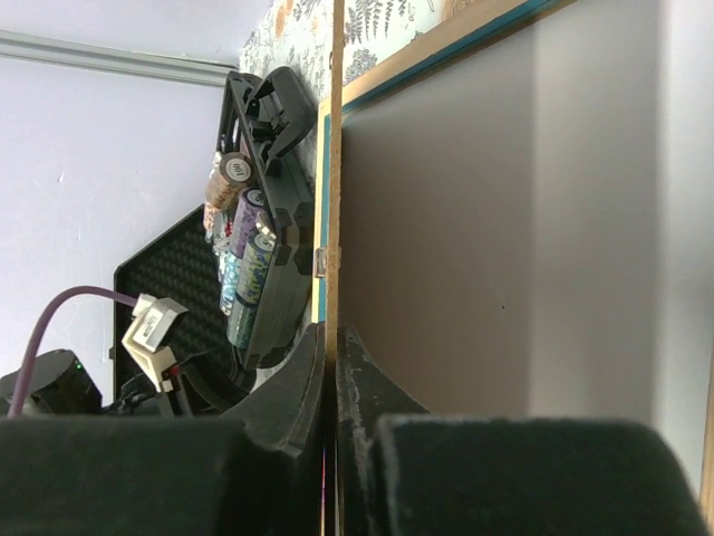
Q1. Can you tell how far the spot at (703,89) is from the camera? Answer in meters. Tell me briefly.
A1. Along the camera's viewing axis, the spot at (703,89) is 0.16 m out.

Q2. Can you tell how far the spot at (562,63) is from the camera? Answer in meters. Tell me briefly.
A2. Along the camera's viewing axis, the spot at (562,63) is 0.21 m out.

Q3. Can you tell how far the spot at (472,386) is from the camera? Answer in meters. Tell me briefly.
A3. Along the camera's viewing axis, the spot at (472,386) is 0.26 m out.

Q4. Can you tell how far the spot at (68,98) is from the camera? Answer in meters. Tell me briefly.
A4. Along the camera's viewing axis, the spot at (68,98) is 0.75 m out.

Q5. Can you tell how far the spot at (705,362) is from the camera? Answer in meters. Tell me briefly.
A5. Along the camera's viewing axis, the spot at (705,362) is 0.16 m out.

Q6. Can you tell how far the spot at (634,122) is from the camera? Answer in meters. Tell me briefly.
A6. Along the camera's viewing axis, the spot at (634,122) is 0.18 m out.

